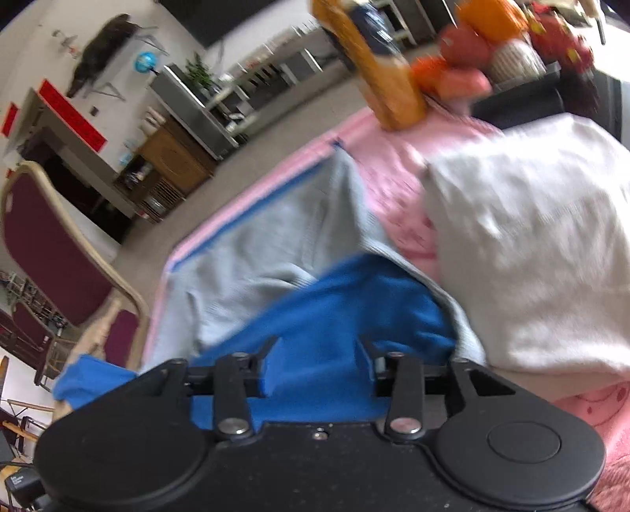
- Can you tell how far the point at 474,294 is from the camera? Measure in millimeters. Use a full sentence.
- The z-distance from the camera to the point at 474,294 is 197 millimetres.
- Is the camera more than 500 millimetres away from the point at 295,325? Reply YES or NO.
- NO
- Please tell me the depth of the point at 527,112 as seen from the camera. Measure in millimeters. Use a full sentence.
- Seen from the camera, the point at 527,112 lies at a depth of 284 millimetres.
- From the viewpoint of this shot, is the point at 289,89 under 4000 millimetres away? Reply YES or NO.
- YES
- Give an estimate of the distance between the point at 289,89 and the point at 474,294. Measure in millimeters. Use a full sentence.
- The straight-line distance between the point at 289,89 and the point at 474,294 is 2246 millimetres.
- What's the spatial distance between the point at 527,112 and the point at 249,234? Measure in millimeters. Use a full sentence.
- The segment joining the point at 527,112 and the point at 249,234 has a length of 463 millimetres.
